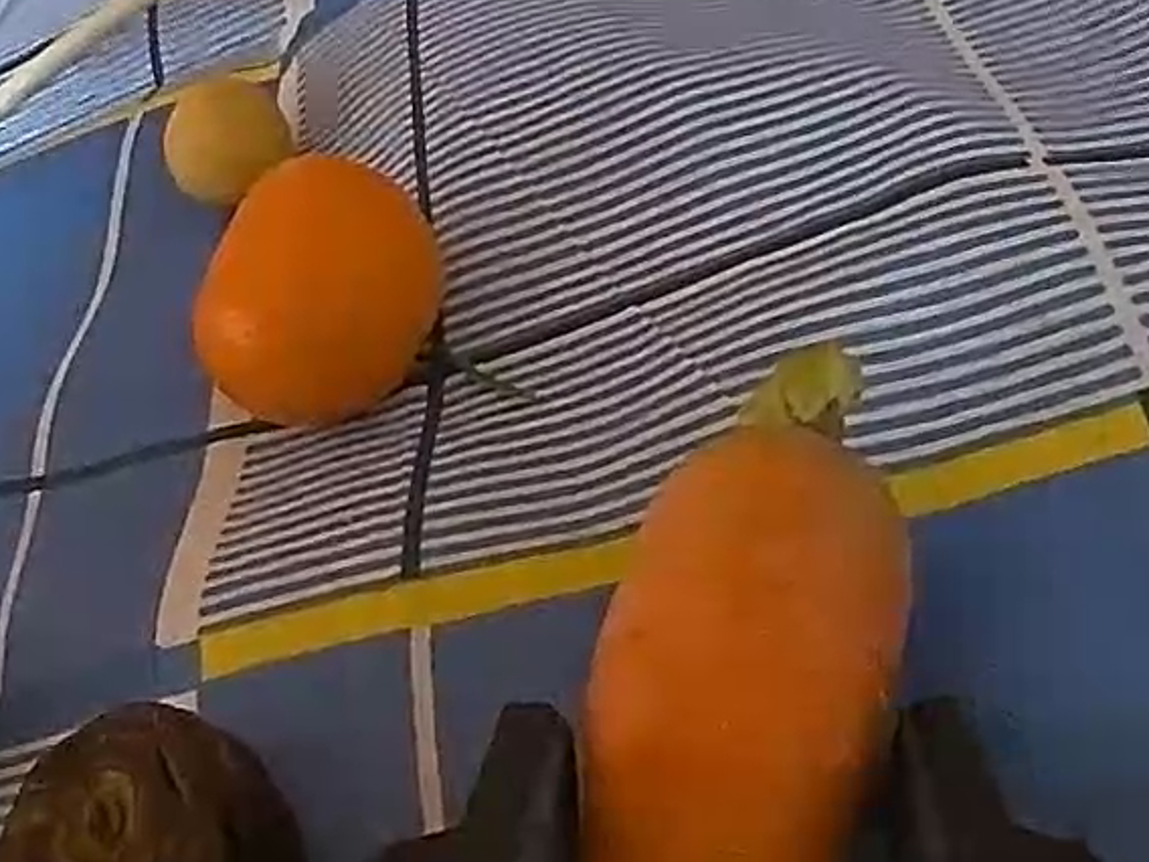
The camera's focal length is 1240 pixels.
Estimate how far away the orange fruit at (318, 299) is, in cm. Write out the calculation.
Actual size ≈ 4.0 cm
Endpoints: (259, 418), (381, 174)
Size in the image = sqrt((381 - 259)^2 + (418 - 174)^2) = 273 px
Depth = focal length * actual size / size in the image = 1240 * 4.0 / 273 = 18.2 cm
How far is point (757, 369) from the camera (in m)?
0.164
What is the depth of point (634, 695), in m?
0.111
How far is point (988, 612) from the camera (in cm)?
13.2
